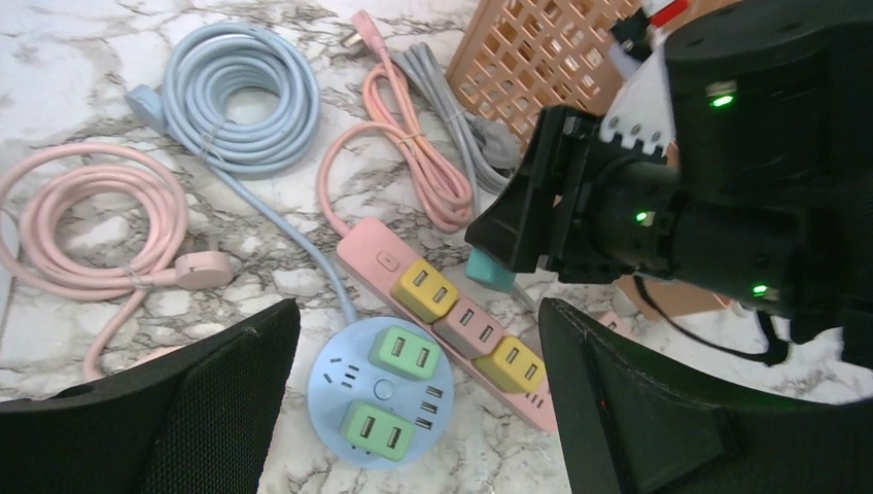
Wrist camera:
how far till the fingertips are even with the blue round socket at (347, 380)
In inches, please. Projected onto the approach axis, the distance from the fingertips to the blue round socket at (347, 380) comes to 2.1 in.
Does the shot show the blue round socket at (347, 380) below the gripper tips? Yes.
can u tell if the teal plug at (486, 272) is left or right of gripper Aligning the TCP with the teal plug at (486, 272) requires a shift to the right.
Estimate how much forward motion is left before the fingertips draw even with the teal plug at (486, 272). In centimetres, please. The approach-axis offset between the TCP and the teal plug at (486, 272) is 11.3 cm.
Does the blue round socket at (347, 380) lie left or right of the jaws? The blue round socket at (347, 380) lies to the gripper's left.
